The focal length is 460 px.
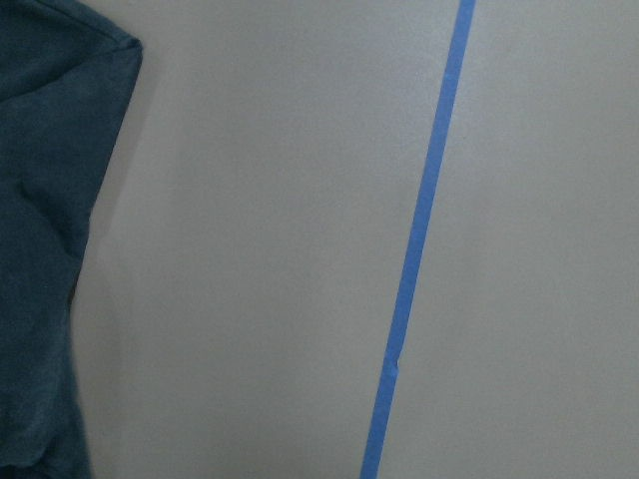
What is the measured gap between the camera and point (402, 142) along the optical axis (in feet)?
0.973

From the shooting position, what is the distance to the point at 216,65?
0.988 feet

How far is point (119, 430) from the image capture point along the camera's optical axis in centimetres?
27.8

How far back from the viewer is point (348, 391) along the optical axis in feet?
0.922

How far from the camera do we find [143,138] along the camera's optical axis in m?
0.297

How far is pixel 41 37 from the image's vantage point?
299 mm

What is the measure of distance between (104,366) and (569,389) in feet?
0.934

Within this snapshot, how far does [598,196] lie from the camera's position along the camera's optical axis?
0.964 feet

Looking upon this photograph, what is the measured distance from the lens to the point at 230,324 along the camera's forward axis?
28.5 centimetres

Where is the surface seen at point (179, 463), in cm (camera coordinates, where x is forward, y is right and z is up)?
(27.6, -8.5, -13.5)

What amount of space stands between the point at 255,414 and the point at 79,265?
0.142 m

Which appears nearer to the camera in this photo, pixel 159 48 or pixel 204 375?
pixel 204 375

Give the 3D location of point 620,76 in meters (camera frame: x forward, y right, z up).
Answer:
(0.302, 0.197, 0.106)

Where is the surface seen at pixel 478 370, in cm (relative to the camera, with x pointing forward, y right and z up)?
(28.3, 9.7, -8.1)

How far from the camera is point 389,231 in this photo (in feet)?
0.954

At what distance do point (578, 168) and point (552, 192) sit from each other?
0.023 meters

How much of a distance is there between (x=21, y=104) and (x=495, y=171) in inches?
12.09

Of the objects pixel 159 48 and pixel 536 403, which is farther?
pixel 159 48

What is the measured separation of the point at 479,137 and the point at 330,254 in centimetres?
12.2

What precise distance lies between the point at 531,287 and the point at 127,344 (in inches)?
9.94
